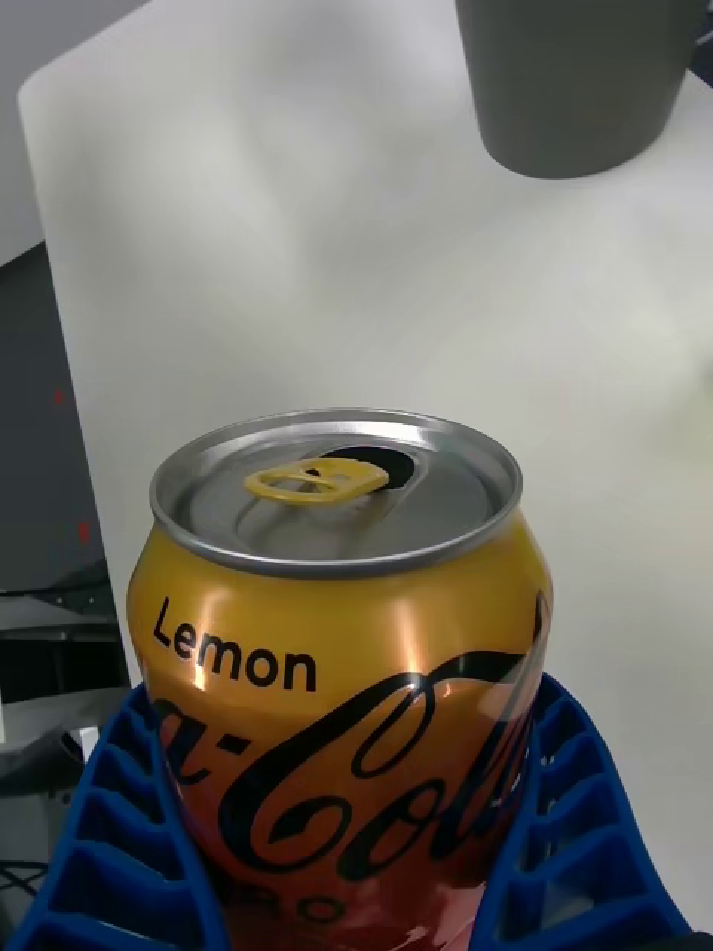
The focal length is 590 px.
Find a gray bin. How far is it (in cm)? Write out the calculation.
Pixel: (581, 89)
Endpoints: (471, 89), (679, 89)
Apparent size = 679 - 471 = 208 px
Physical size ≈ 15.9 cm
Depth = focal length * physical size / apparent size = 590 * 15.9 / 208 = 45.1 cm
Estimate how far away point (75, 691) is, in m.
0.733
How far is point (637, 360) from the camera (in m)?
0.416
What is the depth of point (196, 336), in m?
0.540
